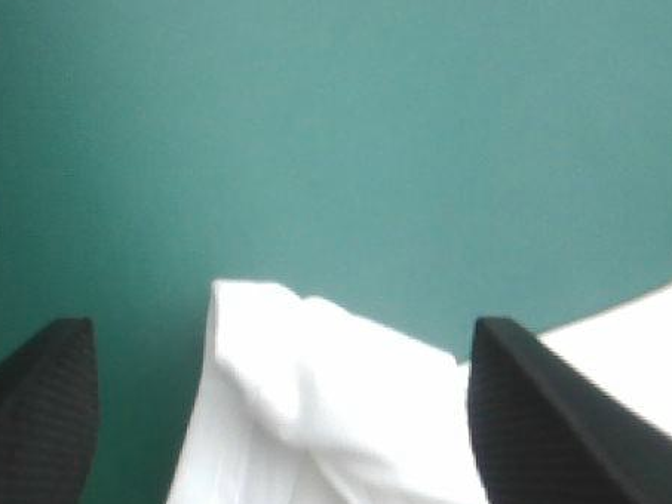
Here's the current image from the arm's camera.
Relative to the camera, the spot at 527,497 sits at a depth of 0.10 meters.
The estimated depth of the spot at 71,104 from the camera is 0.23 meters.
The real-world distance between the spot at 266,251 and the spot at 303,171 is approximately 0.03 meters.
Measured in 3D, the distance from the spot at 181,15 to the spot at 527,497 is 0.19 meters.
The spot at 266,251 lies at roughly 0.23 meters from the camera.
